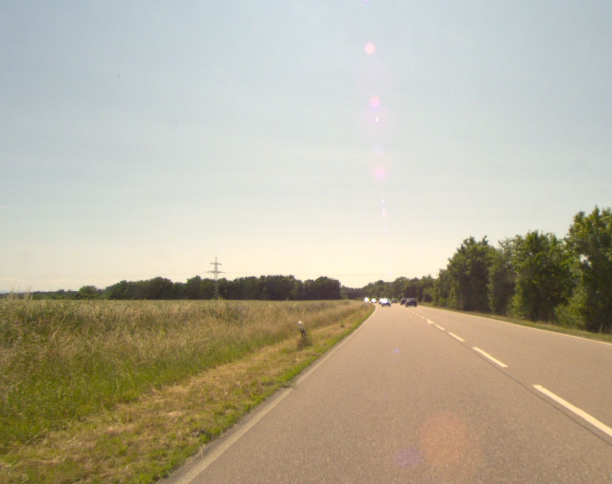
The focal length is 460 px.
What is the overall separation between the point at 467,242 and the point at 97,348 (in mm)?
41130

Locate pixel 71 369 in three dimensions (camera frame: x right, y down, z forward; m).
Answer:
(-3.81, 2.19, 8.43)

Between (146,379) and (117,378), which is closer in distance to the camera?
(117,378)

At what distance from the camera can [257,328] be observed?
16860mm

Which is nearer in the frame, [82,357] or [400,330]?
[82,357]

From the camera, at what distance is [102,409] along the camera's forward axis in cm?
740

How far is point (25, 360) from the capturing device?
8.14 meters

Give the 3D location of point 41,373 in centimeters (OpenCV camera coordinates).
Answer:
(-422, 222, 835)

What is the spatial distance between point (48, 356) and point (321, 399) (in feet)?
16.3

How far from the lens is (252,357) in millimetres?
14026

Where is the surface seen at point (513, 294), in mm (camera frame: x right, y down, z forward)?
(16391, 4007, 33802)

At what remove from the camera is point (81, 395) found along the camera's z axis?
7.95 meters

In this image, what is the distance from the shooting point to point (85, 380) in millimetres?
8722

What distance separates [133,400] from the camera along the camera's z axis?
7.99 m

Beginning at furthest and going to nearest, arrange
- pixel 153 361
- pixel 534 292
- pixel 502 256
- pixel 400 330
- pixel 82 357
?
pixel 502 256 > pixel 534 292 > pixel 400 330 > pixel 153 361 > pixel 82 357

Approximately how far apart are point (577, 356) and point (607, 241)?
30.0 feet

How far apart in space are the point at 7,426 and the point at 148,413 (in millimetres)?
1798

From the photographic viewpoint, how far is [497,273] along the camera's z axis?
3499 centimetres

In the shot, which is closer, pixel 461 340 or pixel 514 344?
pixel 514 344

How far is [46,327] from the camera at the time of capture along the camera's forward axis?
10622 millimetres

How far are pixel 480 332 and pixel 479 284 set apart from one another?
81.2 feet

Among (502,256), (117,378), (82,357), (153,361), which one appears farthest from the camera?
(502,256)

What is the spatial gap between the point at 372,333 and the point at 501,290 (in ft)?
59.4
